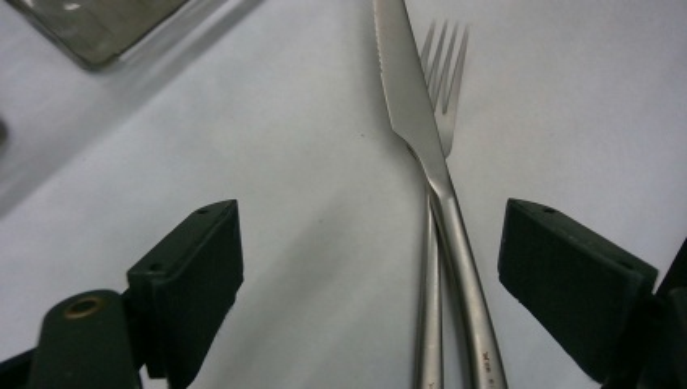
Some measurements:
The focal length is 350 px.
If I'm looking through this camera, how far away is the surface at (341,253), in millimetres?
From the viewpoint of this photo, the surface at (341,253) is 154 millimetres away.

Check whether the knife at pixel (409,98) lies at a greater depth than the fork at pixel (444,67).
No

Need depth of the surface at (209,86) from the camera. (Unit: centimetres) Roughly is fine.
The distance between the lens and the surface at (209,86) is 16 centimetres.

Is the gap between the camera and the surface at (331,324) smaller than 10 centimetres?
No

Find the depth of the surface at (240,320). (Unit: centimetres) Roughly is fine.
The surface at (240,320) is at a depth of 14 centimetres.

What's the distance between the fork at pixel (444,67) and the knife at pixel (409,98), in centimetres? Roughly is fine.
The actual distance between the fork at pixel (444,67) and the knife at pixel (409,98) is close to 4 centimetres.

